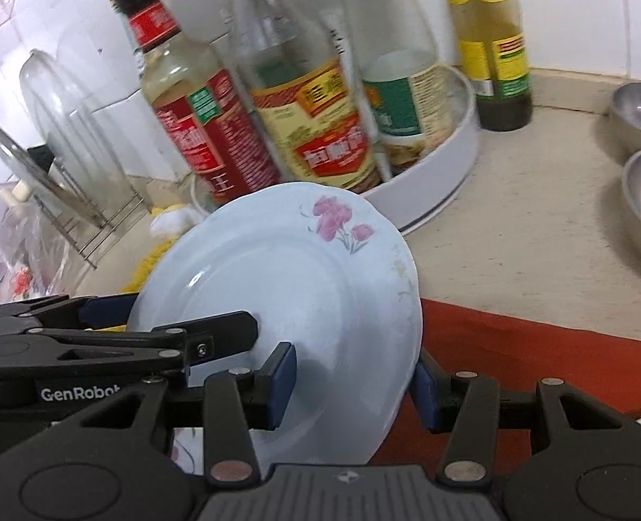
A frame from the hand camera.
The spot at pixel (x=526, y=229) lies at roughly 26.4 cm from the camera.
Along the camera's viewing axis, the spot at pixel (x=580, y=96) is 32.0 cm out.
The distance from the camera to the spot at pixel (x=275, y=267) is 17.3 cm.
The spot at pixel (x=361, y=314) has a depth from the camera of 13.7 cm.
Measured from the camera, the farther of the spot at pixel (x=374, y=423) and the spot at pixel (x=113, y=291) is the spot at pixel (x=113, y=291).
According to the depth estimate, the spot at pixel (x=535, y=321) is 21.3 cm from the camera.
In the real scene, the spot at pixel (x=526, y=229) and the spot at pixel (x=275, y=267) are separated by 19.4 cm, point to point.
